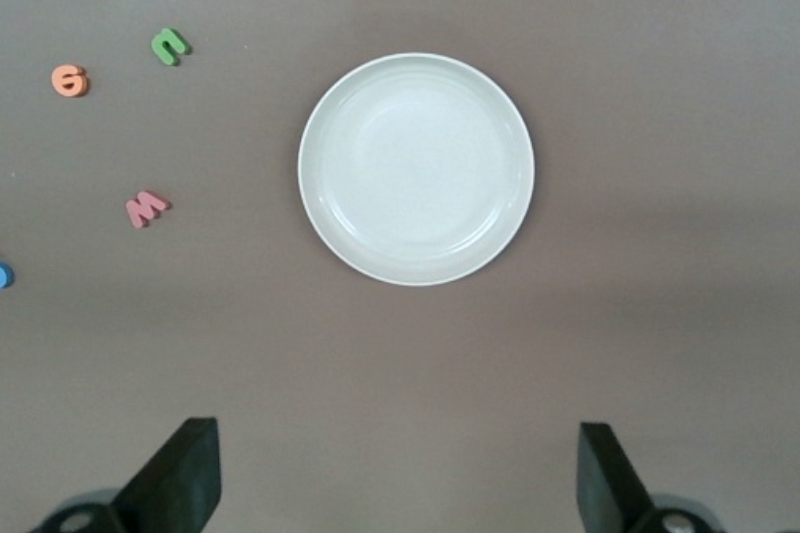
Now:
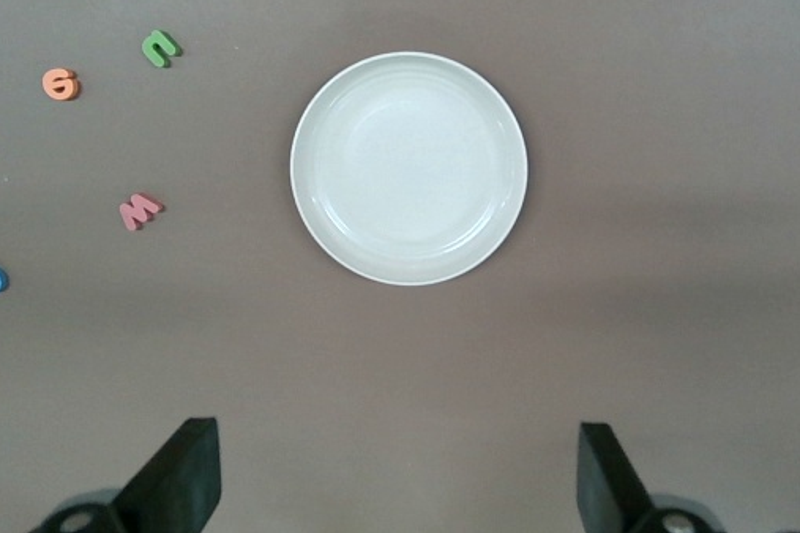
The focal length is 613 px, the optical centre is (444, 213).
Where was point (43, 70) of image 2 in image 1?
[52, 66]
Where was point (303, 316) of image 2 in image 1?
[308, 315]
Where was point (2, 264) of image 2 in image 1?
[7, 259]
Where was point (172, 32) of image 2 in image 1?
[182, 30]
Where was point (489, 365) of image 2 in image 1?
[493, 366]
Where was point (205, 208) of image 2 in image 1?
[212, 206]
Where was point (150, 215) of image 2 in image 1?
[157, 212]
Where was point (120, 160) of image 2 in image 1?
[128, 157]
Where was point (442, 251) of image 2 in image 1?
[448, 252]
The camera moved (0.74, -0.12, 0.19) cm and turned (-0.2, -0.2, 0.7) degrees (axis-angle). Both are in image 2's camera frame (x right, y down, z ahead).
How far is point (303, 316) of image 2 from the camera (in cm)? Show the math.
Match in image 1: (308, 315)
Lens distortion: small
Without the rotation = (308, 315) rotated by (0.2, 0.2, -0.7) degrees = (312, 314)
Shift in x = 312 - 303 = 9 px, too small to triangulate
Depth by eye ≈ 56.9 cm
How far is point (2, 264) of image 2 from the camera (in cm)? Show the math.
Match in image 1: (7, 259)
Lens distortion: small
Without the rotation = (7, 259) rotated by (0.2, 0.2, -0.7) degrees = (11, 262)
Shift in x = 11 - 2 = 9 px, too small to triangulate
Depth by eye ≈ 55.6 cm
